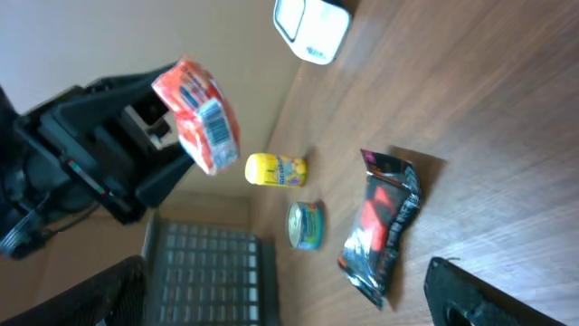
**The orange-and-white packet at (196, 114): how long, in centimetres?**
6.5 cm

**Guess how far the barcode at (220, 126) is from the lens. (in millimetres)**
176 mm

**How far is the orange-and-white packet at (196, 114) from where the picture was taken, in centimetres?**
16.8 cm

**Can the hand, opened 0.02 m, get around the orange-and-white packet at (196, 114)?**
no

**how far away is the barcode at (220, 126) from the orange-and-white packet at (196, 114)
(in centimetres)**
1.6 cm

